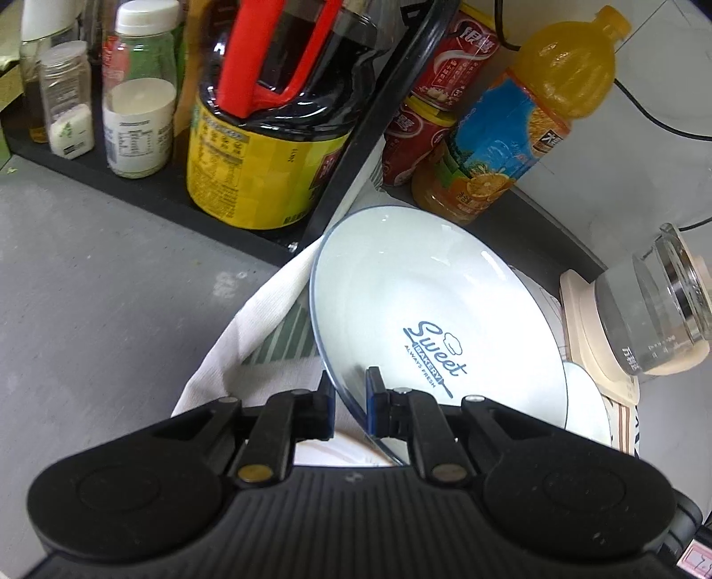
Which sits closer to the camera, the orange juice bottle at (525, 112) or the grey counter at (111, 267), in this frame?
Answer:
The grey counter.
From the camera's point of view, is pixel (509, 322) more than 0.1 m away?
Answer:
Yes.
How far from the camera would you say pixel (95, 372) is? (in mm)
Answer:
About 145 mm.
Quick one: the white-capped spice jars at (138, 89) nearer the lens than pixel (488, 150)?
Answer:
Yes.
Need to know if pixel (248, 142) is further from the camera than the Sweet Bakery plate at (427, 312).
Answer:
No.
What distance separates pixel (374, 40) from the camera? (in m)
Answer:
About 0.117 m.
